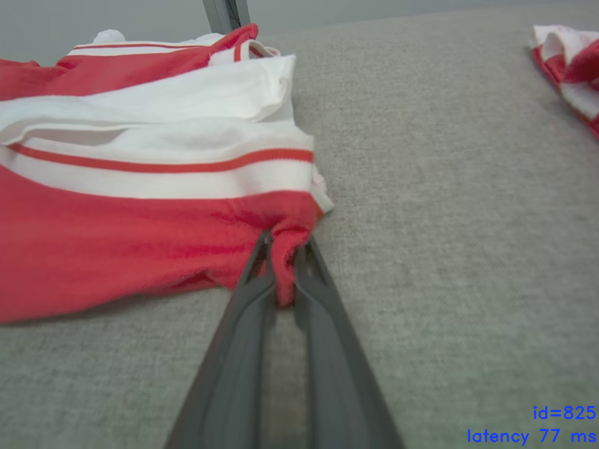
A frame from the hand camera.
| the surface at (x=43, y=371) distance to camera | 8.3cm |
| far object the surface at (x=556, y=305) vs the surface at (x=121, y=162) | the surface at (x=121, y=162) |
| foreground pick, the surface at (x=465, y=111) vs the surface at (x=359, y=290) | the surface at (x=359, y=290) |
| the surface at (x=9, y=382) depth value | 8.2cm |
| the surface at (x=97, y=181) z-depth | 10.8cm |
